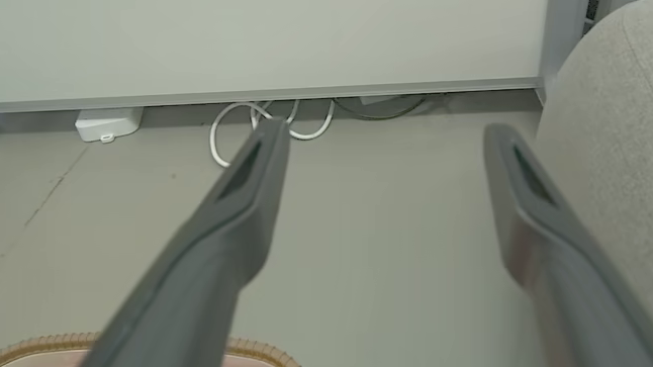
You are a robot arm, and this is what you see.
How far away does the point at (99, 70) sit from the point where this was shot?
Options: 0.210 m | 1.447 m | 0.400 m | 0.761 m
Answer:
0.761 m
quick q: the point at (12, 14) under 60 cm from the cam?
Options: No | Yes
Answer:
No
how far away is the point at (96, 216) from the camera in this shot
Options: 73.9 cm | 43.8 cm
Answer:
73.9 cm
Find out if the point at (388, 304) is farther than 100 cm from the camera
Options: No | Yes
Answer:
No
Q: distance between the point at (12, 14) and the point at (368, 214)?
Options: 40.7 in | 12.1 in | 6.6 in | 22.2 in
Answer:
22.2 in
